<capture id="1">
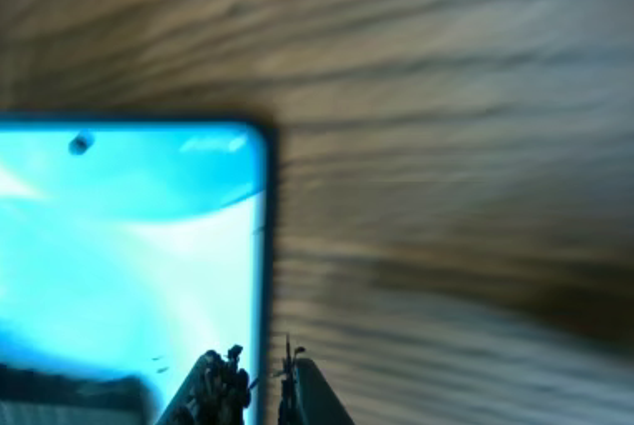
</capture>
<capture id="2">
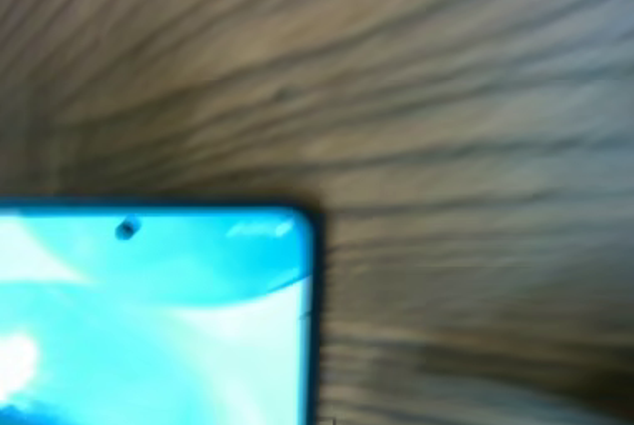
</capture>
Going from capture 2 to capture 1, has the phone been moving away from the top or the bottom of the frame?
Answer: the bottom
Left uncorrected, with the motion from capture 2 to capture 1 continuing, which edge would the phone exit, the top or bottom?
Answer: top
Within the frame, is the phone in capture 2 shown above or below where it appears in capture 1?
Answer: below
